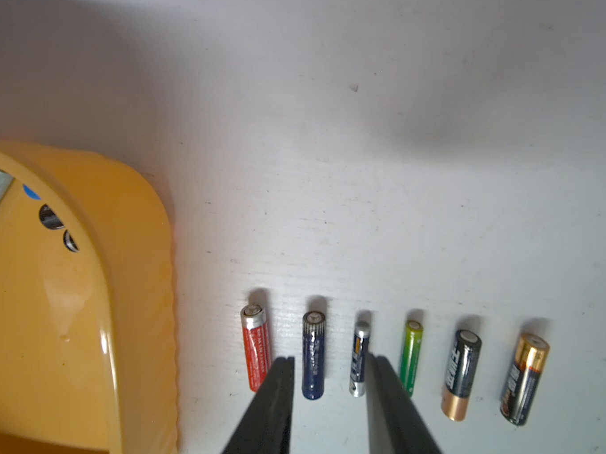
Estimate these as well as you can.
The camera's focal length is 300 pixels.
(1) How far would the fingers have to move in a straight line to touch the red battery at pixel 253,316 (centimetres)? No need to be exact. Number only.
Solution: 8
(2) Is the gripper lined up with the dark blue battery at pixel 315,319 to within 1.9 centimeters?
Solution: No
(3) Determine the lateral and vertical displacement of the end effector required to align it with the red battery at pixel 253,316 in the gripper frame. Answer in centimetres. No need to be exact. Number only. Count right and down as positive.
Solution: -4, 4
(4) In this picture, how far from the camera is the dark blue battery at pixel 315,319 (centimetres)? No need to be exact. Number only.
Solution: 17
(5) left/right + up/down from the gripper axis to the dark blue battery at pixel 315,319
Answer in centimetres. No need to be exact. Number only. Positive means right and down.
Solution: -1, 4
